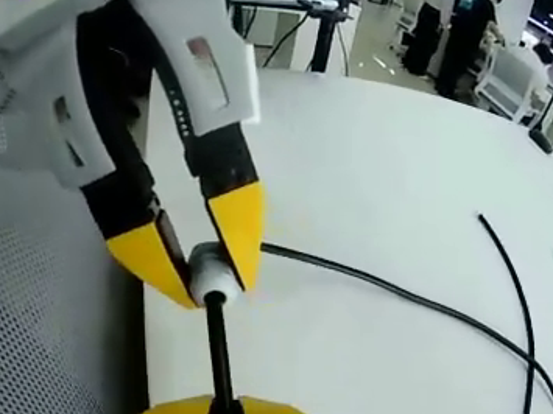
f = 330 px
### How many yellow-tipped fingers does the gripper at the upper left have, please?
Two fingers

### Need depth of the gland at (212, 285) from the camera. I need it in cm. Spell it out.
twelve centimetres

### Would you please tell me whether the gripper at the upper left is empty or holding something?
Holding something

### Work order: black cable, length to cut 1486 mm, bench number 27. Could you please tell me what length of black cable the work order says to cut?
The work order says to cut 1486 mm of black cable.

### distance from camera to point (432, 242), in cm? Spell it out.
thirty-two centimetres

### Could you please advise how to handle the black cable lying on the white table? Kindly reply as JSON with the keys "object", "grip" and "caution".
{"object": "black cable", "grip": "pinch it gently across its thickness", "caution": "avoid kinking it or pulling it sharply"}

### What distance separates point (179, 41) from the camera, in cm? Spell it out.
nine centimetres

